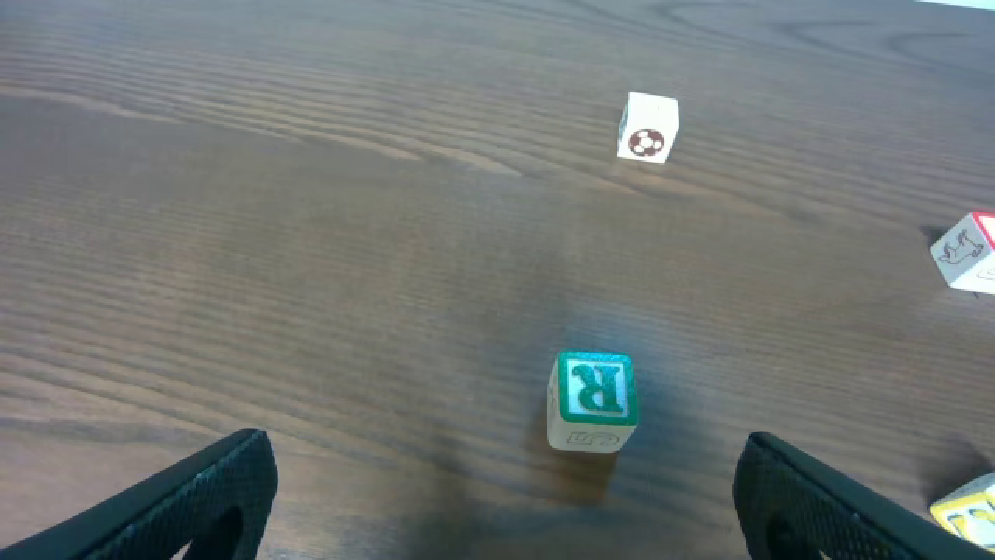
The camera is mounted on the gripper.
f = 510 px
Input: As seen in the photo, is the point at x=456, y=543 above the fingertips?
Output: No.
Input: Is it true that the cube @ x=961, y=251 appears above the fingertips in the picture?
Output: Yes.
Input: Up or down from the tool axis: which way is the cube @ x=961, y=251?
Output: The gripper should go down.
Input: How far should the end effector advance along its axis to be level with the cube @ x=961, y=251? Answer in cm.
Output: Roughly 17.8 cm ahead of the tips.
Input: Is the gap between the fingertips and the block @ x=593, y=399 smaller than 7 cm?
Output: no
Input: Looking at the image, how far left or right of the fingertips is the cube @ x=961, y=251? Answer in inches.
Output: Best guess: 9.7 in to the right.
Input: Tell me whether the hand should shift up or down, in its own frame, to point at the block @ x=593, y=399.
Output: Go down.
